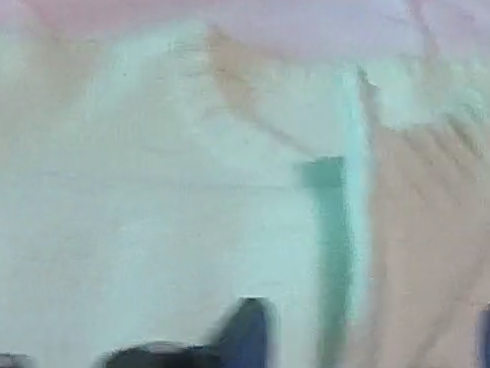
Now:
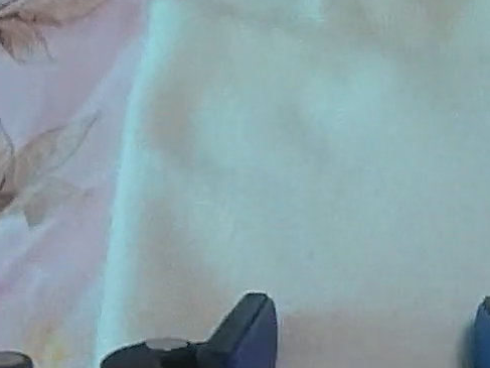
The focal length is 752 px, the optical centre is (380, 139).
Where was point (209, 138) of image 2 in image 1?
out of view
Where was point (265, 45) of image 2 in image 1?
out of view
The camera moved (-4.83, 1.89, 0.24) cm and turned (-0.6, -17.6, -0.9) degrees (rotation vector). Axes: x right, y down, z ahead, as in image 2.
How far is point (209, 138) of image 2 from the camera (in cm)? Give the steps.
Match in image 1: out of view, so can't triangulate
Depth by eye ≈ 20.8 cm
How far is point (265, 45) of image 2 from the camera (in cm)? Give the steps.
Match in image 1: out of view, so can't triangulate
Depth by eye ≈ 23.7 cm
